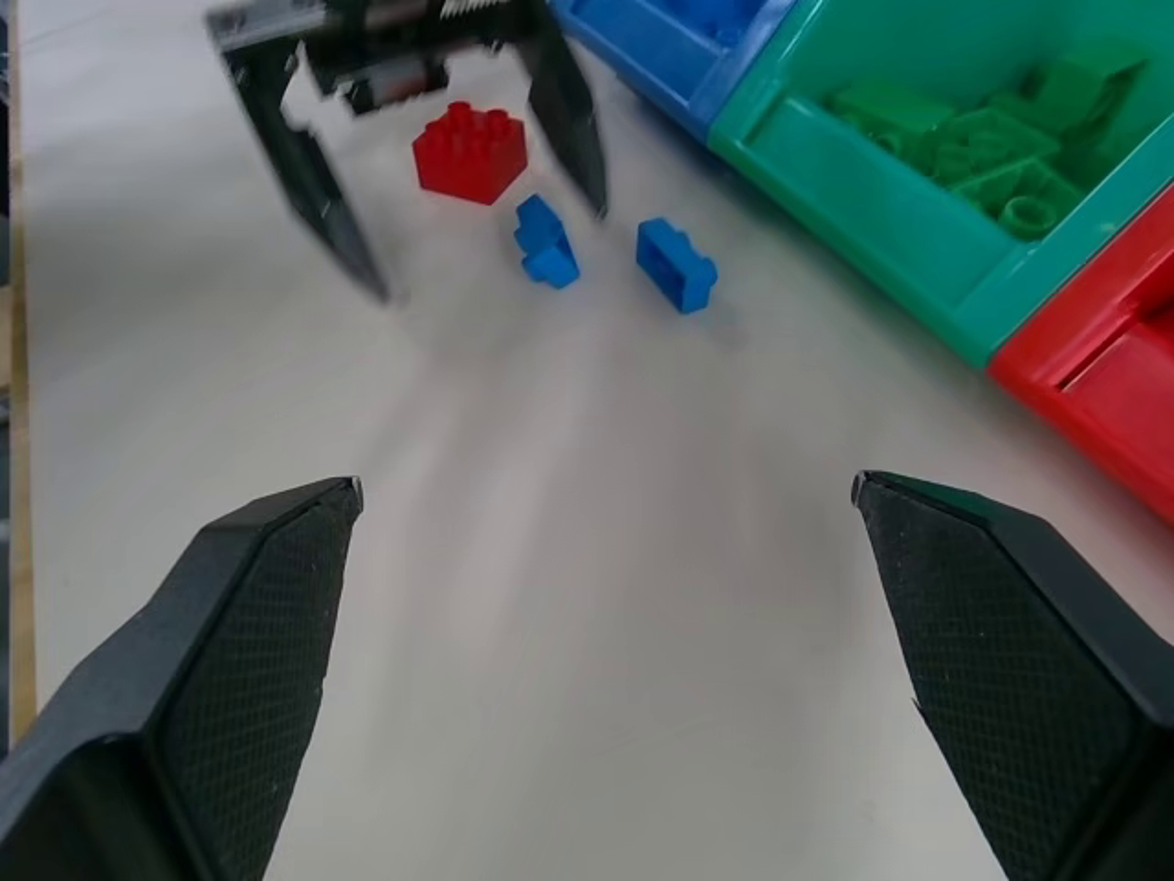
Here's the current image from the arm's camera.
Give the depth of the red block at (468,149) relative to the camera. [centimeters] No need to be exact. Write numbers in words.
Twenty-five centimetres
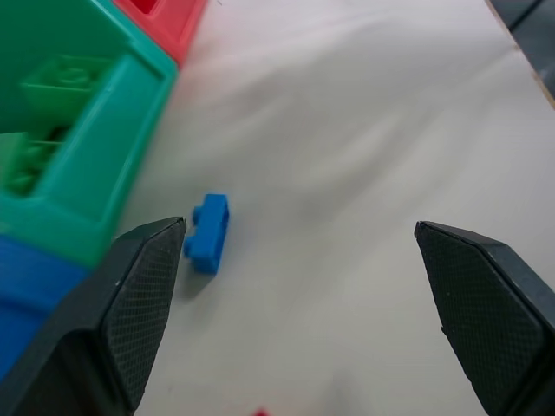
Give the depth of the blue block at (208,231) relative to the camera. [centimeters] No need to be exact. Write numbers in words.
Fifteen centimetres
